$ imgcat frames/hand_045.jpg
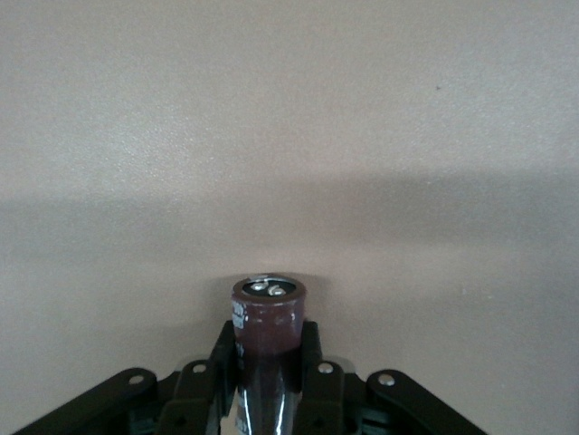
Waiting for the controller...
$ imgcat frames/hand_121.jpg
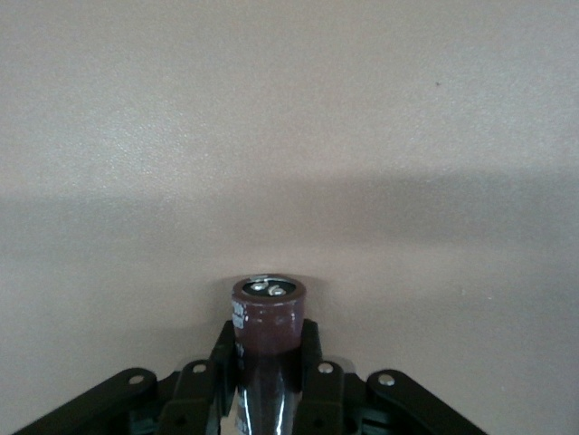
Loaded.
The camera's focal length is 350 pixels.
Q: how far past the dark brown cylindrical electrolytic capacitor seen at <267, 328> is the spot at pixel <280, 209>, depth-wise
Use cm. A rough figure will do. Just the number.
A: 3
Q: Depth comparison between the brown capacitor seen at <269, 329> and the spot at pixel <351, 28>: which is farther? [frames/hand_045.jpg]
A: spot at pixel <351, 28>
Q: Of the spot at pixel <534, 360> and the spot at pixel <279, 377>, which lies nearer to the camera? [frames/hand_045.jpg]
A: spot at pixel <279, 377>
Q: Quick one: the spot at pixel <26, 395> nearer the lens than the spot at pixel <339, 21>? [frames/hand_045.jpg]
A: No.
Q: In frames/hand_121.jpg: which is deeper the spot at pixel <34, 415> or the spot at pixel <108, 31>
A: spot at pixel <34, 415>
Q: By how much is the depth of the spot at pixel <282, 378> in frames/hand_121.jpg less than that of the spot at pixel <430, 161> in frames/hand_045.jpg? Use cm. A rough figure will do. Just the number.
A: 2
